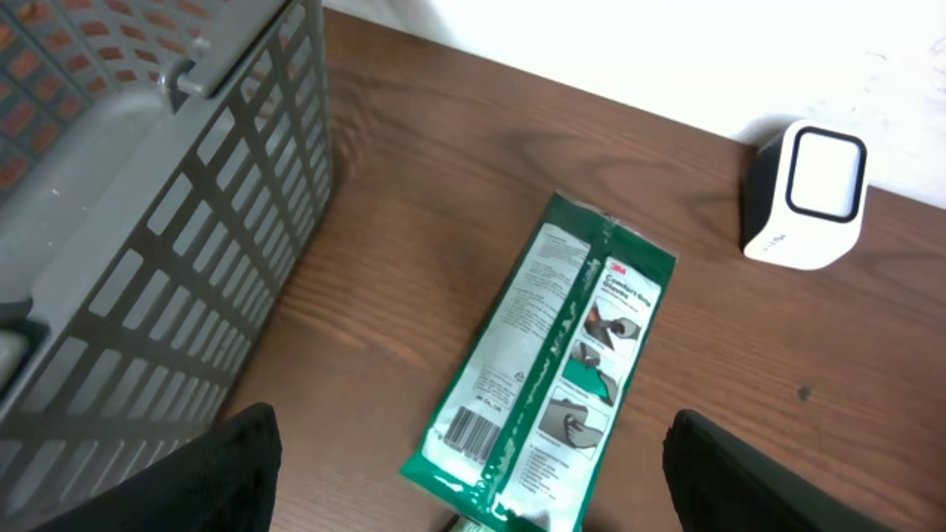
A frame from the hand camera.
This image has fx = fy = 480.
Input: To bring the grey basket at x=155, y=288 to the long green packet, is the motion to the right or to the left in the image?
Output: Right.
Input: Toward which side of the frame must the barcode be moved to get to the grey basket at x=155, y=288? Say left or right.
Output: Left.
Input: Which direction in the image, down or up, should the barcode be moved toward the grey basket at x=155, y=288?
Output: Up.
